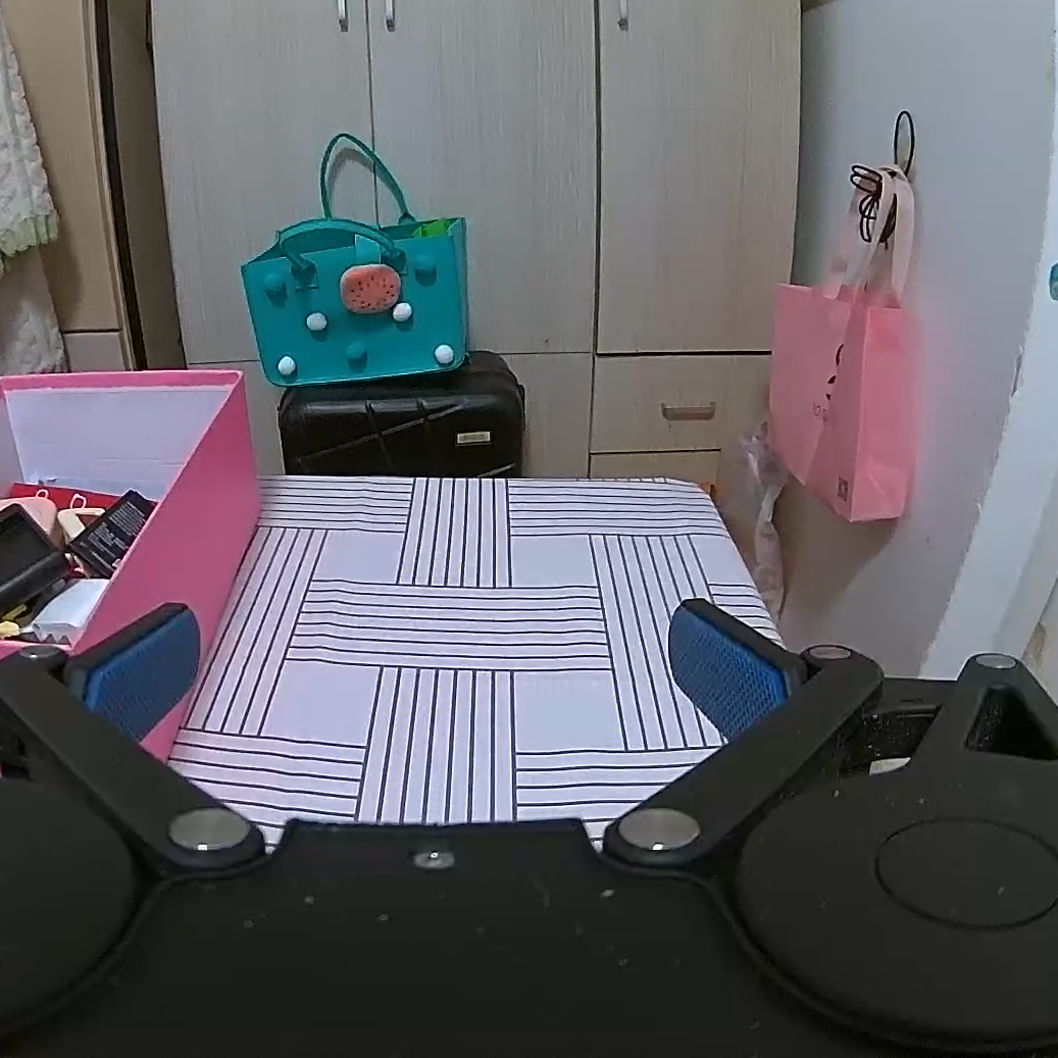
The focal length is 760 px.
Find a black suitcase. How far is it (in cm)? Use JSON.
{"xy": [441, 424], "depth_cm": 110.0}
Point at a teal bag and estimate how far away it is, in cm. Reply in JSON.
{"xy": [350, 300], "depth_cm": 103.1}
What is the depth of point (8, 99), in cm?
107.9
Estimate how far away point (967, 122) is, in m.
0.638
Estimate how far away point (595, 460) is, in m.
1.378
